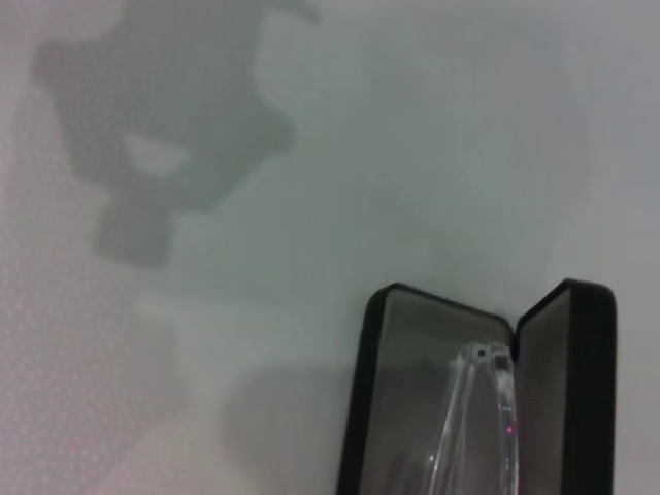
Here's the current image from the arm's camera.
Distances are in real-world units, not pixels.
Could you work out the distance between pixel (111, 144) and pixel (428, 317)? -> 14.0 centimeters.
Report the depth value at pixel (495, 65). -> 33.6 centimeters.
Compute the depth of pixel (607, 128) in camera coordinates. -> 36.3 centimeters.
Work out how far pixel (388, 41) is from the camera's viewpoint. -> 30.7 centimeters.
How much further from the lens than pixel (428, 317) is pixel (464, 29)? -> 7.7 centimeters.
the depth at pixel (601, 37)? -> 38.2 centimeters.
